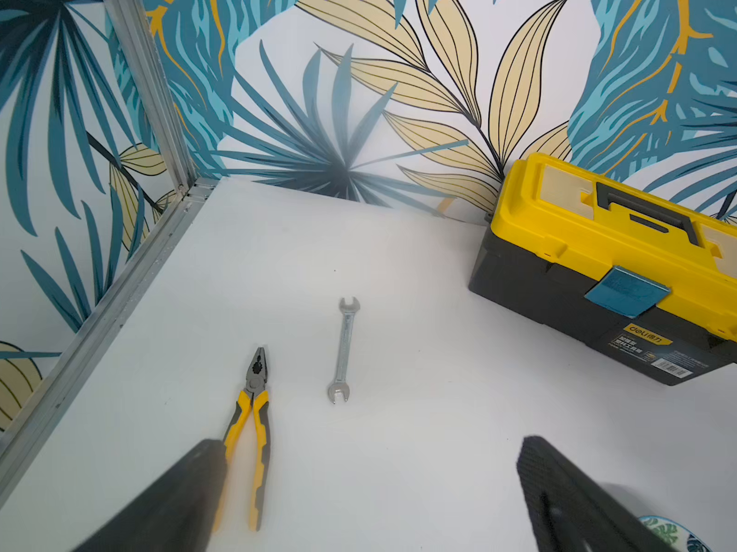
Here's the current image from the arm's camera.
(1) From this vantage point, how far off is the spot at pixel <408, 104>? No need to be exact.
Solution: That's 50 cm.
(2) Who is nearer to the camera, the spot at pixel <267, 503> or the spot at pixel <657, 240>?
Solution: The spot at pixel <267, 503> is closer to the camera.
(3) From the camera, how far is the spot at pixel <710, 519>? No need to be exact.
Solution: Depth: 37 cm.
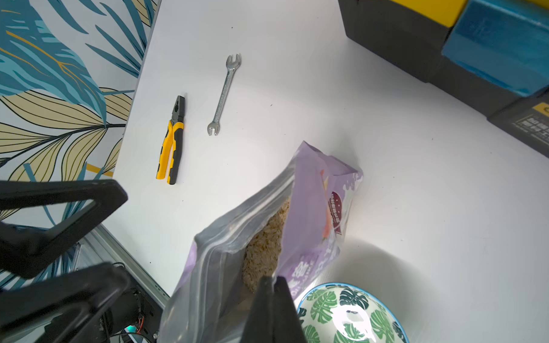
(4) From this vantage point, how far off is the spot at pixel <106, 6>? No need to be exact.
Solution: That's 48 cm.
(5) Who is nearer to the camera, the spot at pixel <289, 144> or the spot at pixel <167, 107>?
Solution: The spot at pixel <289, 144> is closer to the camera.
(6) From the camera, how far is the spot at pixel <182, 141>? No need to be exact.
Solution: Depth: 43 cm.
